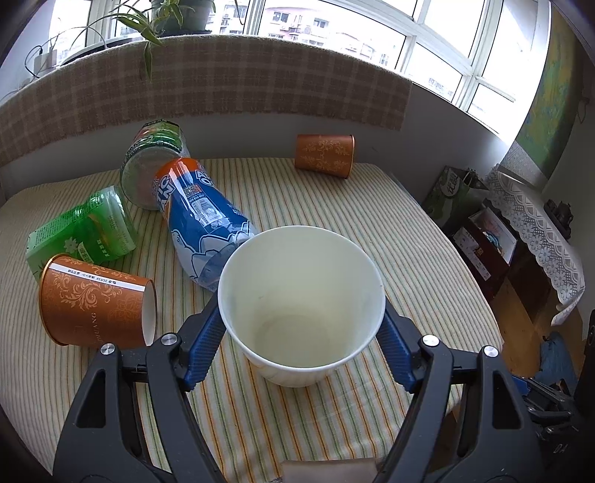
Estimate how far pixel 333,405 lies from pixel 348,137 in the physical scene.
About 13.1 in apart.
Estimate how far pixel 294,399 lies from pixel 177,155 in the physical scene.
About 9.6 in apart.
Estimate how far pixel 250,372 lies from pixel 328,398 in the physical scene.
About 2.5 in apart.
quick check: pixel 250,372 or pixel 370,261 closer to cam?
Pixel 370,261 is closer.
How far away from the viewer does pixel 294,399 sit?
5.5 in.
